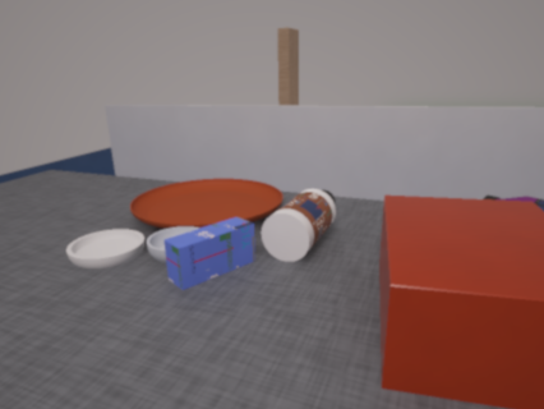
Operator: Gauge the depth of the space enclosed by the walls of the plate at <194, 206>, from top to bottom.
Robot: 17 millimeters
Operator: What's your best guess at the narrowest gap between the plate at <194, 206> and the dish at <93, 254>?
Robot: 21 millimeters
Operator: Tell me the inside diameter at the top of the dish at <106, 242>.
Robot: 78 millimeters
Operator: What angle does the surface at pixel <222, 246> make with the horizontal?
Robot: 90 deg
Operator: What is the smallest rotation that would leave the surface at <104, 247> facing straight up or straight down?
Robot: 0 deg
